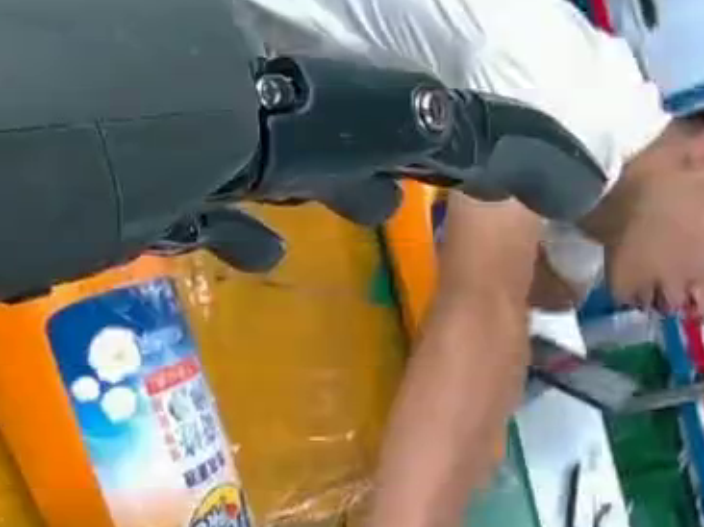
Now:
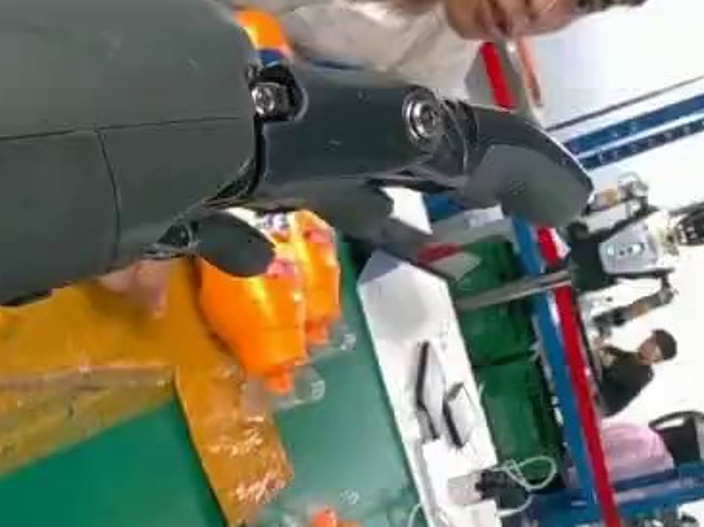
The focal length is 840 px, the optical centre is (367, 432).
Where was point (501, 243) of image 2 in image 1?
[650, 352]
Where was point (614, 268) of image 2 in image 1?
out of view
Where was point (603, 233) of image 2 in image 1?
out of view
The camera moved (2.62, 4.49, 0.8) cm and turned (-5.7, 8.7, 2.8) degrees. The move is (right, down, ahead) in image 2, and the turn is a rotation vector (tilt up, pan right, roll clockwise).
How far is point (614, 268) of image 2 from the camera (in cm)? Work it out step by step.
In image 1: out of view, so can't triangulate
Depth by eye ≈ 325.3 cm
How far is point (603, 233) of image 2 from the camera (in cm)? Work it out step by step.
In image 1: out of view, so can't triangulate
Depth by eye ≈ 325.0 cm
